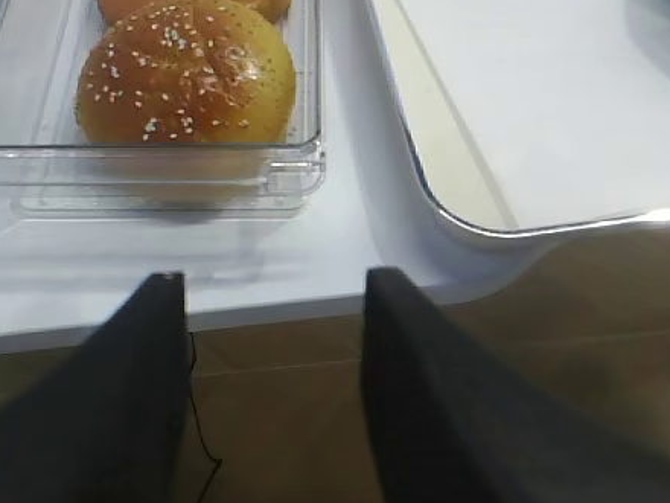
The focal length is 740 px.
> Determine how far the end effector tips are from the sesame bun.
approx. 7.4in
